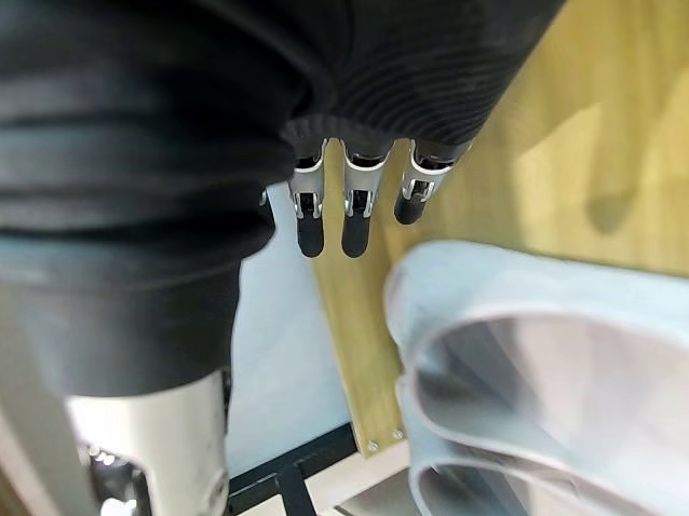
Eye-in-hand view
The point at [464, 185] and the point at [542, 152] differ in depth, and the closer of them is the point at [542, 152].
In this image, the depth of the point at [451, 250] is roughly 19.5 centimeters.
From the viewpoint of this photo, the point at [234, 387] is 30.6 centimeters away.
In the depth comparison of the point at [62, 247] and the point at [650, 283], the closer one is the point at [62, 247].
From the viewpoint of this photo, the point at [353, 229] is 17.2 centimeters away.
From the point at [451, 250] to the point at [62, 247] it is 18.3 centimeters.
